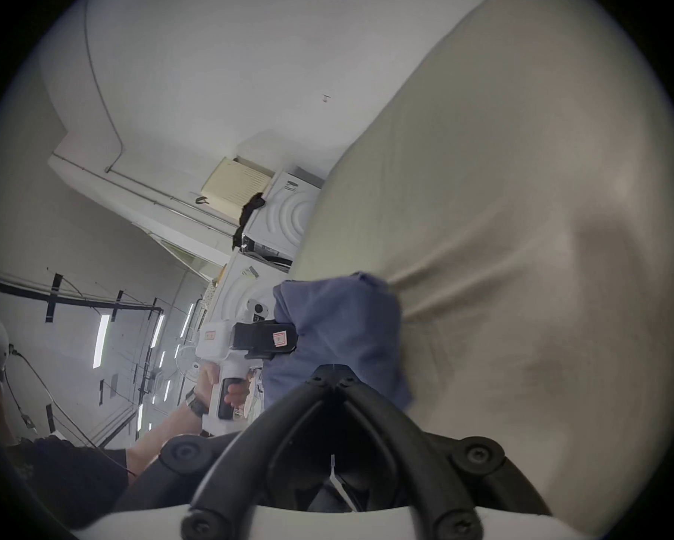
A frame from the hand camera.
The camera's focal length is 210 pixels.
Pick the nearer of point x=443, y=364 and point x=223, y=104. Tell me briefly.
The closer one is point x=443, y=364.

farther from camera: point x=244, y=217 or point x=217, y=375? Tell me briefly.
Point x=244, y=217, it's more distant.

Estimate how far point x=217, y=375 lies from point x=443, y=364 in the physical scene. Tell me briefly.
Around 32.9cm.

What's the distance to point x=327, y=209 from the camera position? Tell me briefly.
About 78.2cm from the camera.

